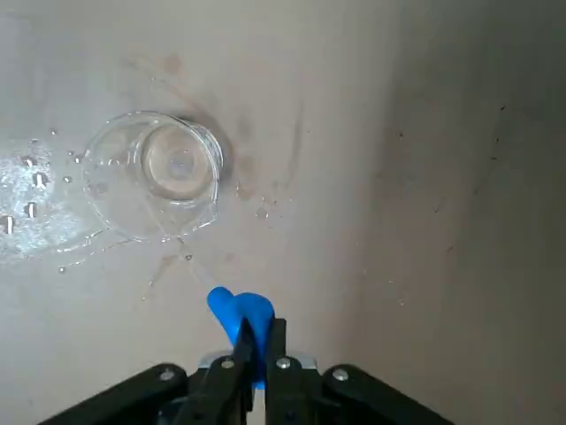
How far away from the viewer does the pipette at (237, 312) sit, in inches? 6.1in.
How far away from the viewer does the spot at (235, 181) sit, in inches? 14.3in.
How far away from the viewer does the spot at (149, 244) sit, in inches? 14.5in.
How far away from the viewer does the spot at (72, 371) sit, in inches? 15.5in.
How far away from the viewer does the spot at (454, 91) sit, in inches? 14.6in.
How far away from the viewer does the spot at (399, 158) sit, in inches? 15.0in.
